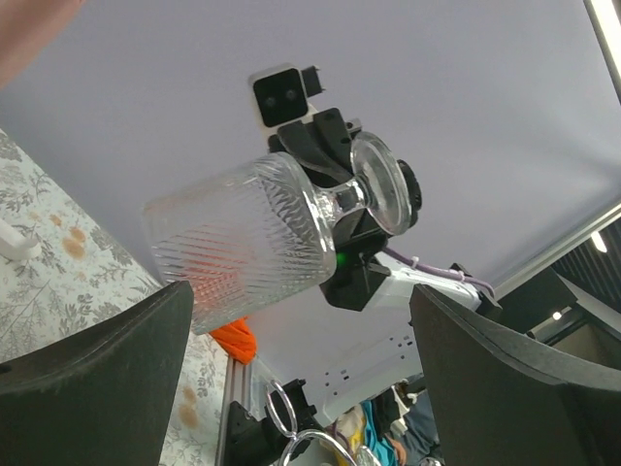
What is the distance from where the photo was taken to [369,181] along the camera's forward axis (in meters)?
0.231

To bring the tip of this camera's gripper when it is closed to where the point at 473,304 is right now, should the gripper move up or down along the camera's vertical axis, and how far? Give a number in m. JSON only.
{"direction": "down", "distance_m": 0.074}

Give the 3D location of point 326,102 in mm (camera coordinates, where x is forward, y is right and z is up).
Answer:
(809, 31, 252)

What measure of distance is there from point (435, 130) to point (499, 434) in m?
0.841

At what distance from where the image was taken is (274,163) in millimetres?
199

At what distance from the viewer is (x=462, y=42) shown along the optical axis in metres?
0.807

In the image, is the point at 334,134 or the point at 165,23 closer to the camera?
the point at 334,134

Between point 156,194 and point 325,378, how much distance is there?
0.476 m

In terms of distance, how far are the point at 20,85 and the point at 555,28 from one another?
1010 millimetres

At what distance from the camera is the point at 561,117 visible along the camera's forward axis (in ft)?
2.893

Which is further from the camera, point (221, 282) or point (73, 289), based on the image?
point (73, 289)

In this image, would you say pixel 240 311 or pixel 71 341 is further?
pixel 240 311

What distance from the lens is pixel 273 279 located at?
19.1 cm

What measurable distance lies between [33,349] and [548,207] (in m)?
0.998

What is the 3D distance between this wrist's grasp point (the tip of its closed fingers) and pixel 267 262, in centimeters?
4.3

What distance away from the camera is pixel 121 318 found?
106 millimetres

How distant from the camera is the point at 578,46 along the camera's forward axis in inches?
33.00

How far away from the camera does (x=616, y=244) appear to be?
414.4cm

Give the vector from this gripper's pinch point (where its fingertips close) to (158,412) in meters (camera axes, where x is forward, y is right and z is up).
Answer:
(-0.034, -0.040, -0.030)

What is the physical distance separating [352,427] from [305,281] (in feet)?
2.720

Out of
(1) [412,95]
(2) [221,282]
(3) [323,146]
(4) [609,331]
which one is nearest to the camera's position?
(2) [221,282]

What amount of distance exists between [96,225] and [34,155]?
0.158m

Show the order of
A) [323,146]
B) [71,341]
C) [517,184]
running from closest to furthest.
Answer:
1. [71,341]
2. [323,146]
3. [517,184]

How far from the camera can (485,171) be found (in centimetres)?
89.8

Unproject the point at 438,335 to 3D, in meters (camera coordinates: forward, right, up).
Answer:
(0.119, 0.036, -0.029)

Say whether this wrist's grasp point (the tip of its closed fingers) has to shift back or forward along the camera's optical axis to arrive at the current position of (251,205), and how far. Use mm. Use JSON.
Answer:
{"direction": "forward", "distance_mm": 37}

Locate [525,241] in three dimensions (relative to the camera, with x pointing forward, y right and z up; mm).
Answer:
(964, 499, -19)
